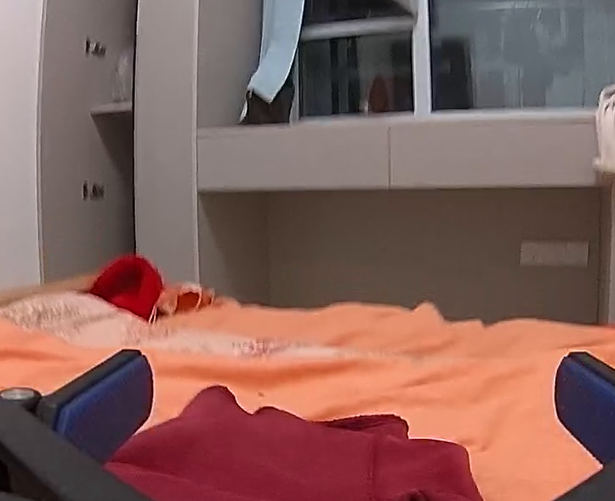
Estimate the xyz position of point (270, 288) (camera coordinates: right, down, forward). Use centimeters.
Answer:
(-16.5, 16.7, 276.5)

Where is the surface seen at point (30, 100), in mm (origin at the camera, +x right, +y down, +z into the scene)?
(-1047, -541, 2150)

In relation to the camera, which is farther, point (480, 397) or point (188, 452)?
point (480, 397)

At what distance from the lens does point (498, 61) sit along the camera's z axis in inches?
101.92

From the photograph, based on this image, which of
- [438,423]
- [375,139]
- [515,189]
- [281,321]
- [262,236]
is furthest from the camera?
[262,236]

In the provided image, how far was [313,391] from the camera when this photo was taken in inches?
27.47

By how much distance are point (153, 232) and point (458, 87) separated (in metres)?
1.44

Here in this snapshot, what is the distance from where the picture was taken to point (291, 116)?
259.7 cm

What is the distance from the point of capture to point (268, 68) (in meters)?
2.34

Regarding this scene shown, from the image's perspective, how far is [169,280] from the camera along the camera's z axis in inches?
90.42

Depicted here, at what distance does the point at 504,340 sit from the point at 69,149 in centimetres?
183.3

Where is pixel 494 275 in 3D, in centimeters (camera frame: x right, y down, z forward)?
(73.1, 10.4, 239.6)

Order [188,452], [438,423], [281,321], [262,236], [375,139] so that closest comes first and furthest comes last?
[188,452], [438,423], [281,321], [375,139], [262,236]

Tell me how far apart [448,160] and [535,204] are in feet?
2.02

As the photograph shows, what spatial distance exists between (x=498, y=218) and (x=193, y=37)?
4.428 ft

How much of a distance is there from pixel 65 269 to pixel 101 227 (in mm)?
255

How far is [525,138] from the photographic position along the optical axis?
1.79 metres

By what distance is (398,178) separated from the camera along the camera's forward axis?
6.440 feet

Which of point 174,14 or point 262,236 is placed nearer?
point 174,14

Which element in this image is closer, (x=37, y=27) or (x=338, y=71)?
(x=37, y=27)

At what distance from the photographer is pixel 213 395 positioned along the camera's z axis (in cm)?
52.0

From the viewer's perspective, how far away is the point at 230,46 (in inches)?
93.93

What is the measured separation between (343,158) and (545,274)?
0.94m
